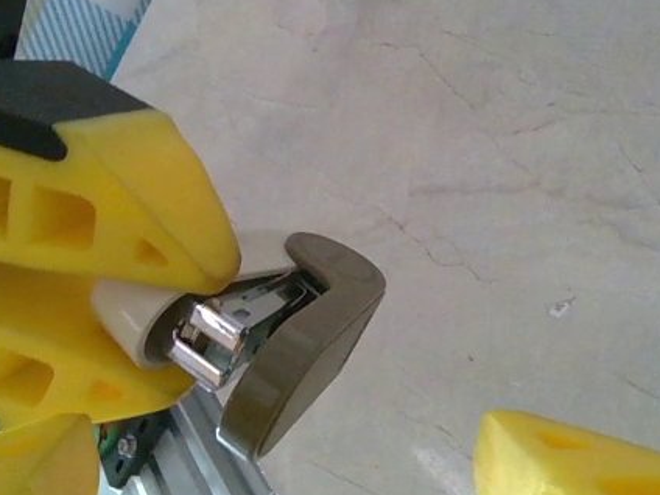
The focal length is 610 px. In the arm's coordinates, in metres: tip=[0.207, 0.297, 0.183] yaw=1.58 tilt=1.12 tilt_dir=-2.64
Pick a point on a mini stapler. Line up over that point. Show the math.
Mini stapler: pixel (280, 337)
Going straight down, the gripper lands at: (644, 480)
Gap right in the image ≈ -0.003 m
Gap up in the image ≈ 0.018 m
Image right, in the arm's axes = (cos(yaw), sin(yaw)) = (cos(1.58), sin(1.58)) = (-0.009, 1.000)
Image up, in the arm's axes = (-sin(yaw), cos(yaw)) = (-1.000, -0.009)
Move = gap right × image right + gap up × image up = -0.003 × (-0.009, 1.000) + 0.018 × (-1.000, -0.009) = (-0.018, -0.003) m
Goal = tip + move = (0.207, 0.297) + (-0.018, -0.003) = (0.189, 0.294) m
Length of the move = √((-0.018)² + (-0.003)²) = 0.018 m
Lined up to begin with (within 0.02 m)? 0.018 < 0.02, so yes
